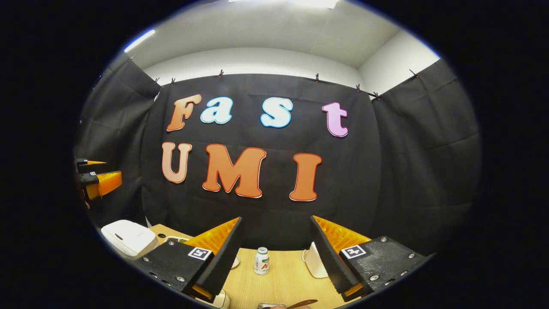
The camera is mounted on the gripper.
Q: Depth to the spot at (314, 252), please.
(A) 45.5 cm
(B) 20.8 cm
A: A
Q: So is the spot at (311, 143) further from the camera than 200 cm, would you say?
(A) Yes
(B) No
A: B
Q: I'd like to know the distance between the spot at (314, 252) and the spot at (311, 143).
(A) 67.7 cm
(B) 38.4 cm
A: A
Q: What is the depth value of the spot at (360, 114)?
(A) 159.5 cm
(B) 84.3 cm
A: B
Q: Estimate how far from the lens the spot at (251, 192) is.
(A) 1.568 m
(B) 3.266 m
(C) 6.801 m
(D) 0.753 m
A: D
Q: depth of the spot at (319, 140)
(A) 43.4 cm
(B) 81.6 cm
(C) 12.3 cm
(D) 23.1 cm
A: B
